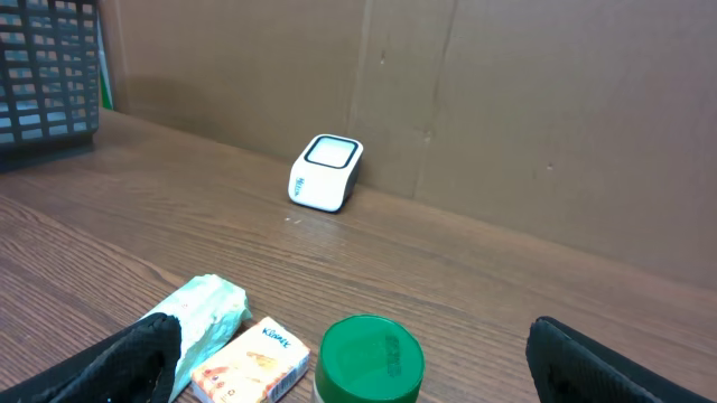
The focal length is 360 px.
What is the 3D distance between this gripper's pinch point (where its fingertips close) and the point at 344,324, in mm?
152

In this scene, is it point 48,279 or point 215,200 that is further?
point 215,200

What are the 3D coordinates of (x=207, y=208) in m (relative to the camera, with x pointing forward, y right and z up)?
(0.524, -0.213, -0.012)

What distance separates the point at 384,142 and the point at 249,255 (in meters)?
0.324

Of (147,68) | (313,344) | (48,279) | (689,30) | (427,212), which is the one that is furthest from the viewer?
(147,68)

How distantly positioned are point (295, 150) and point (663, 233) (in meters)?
0.619

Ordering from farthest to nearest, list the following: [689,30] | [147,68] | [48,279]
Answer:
[147,68]
[689,30]
[48,279]

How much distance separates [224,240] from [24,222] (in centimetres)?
23.6

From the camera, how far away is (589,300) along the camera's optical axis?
443 mm

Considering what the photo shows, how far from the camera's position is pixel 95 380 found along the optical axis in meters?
0.066

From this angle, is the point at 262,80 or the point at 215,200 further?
the point at 262,80

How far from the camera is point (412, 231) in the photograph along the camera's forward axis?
54.7 cm

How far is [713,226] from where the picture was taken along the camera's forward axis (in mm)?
484

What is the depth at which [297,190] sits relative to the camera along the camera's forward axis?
55.7 centimetres

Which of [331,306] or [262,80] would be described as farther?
[262,80]

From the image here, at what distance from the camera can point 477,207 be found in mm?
611

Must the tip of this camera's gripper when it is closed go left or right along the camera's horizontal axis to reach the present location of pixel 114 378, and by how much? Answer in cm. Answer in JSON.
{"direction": "left", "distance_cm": 4.8}

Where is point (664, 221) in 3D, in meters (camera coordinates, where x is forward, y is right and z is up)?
(0.505, 0.435, -0.029)

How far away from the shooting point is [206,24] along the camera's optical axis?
73.0 cm

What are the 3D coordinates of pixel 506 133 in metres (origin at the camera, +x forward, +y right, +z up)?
(0.554, 0.232, 0.102)

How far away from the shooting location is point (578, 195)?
53.9cm

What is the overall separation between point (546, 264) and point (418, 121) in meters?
0.293

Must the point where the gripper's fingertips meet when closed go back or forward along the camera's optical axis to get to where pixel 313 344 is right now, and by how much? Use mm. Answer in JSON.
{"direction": "forward", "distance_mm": 231}

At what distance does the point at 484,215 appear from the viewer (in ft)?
2.002

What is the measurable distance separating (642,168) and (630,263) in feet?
0.482

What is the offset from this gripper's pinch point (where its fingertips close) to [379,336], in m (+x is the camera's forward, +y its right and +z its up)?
(0.138, 0.016, -0.053)

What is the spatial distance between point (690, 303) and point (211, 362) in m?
0.575
